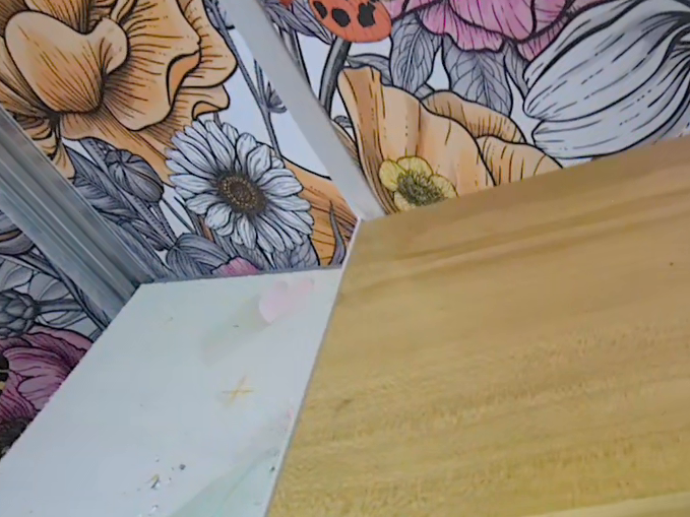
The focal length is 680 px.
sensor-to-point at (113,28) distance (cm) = 59.1
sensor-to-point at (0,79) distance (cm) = 68.4
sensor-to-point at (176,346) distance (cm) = 63.3
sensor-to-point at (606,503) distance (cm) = 14.3
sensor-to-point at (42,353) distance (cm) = 73.3
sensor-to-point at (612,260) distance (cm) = 20.0
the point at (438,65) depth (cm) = 47.3
